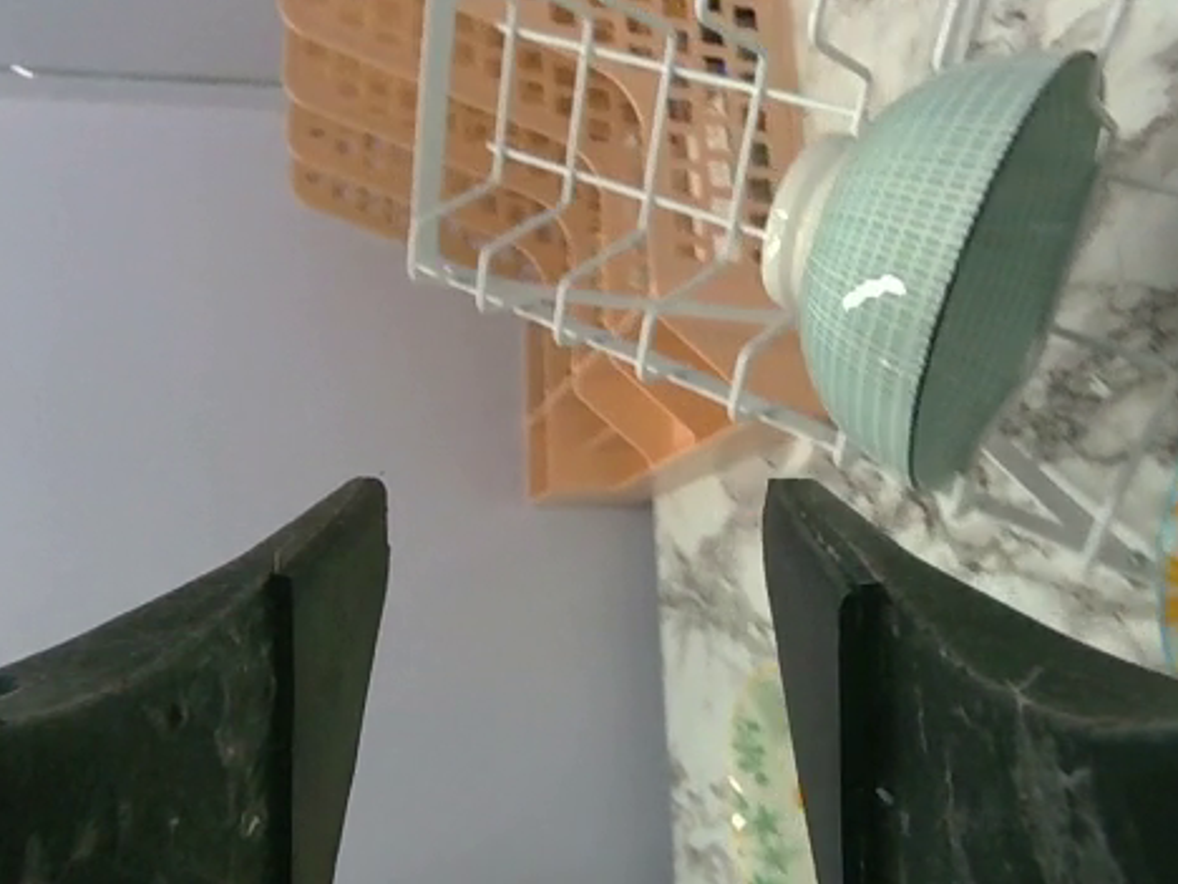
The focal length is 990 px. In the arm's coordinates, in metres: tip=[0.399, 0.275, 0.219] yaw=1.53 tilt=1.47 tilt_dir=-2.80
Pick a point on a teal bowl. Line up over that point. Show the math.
Teal bowl: at (922, 232)
Spot straight below the gripper: right of the image
Gap right in the image ≈ -0.020 m
Gap up in the image ≈ 0.061 m
Image right, in the arm's axes = (cos(yaw), sin(yaw)) = (cos(1.53), sin(1.53)) = (0.041, 0.999)
Image up, in the arm's axes = (-sin(yaw), cos(yaw)) = (-0.999, 0.041)
Move = gap right × image right + gap up × image up = -0.020 × (0.041, 0.999) + 0.061 × (-0.999, 0.041) = (-0.062, -0.017) m
Goal = tip + move = (0.399, 0.275) + (-0.062, -0.017) = (0.337, 0.258) m
Length of the move = √((-0.062)² + (-0.017)²) = 0.064 m
Lined up to begin with (within 0.02 m)? 0.064 ≥ 0.02, so no
